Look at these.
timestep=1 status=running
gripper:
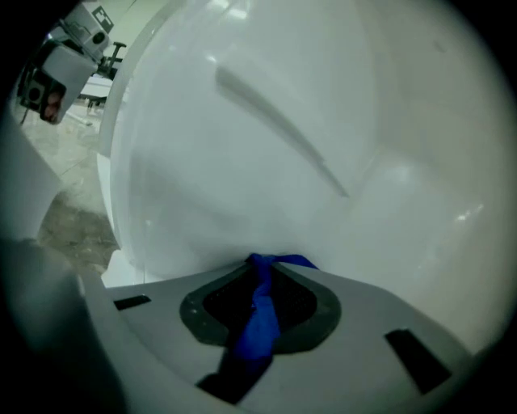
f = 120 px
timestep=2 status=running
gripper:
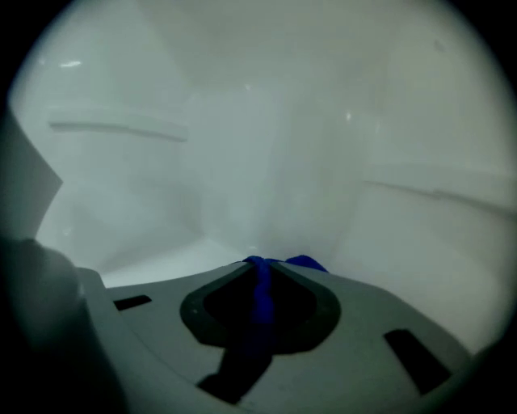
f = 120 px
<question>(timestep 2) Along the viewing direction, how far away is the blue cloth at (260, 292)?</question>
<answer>Roughly 10cm.</answer>
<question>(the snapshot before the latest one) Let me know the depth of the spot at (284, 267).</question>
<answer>The camera is 9cm from the spot at (284, 267).</answer>
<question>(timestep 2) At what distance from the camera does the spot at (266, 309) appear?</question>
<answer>The spot at (266, 309) sits about 9cm away.</answer>
